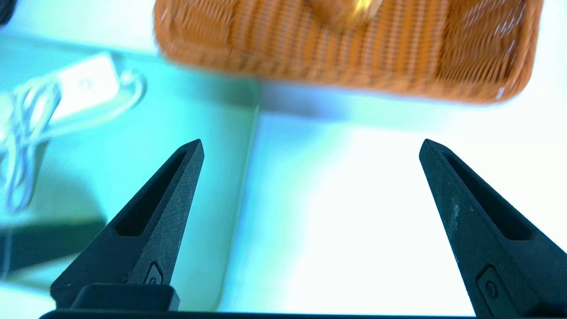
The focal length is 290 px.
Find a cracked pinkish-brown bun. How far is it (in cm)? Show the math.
Position in the image: (345, 13)
Endpoints: (315, 15), (375, 15)
Span in pixels = 375 - 315 = 60 px
True span: about 6.0 cm
Distance = focal length * true span / span in pixels = 290 * 6.0 / 60 = 29.0 cm
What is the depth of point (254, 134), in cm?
30.2
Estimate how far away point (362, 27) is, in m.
0.295
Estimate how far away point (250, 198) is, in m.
0.297
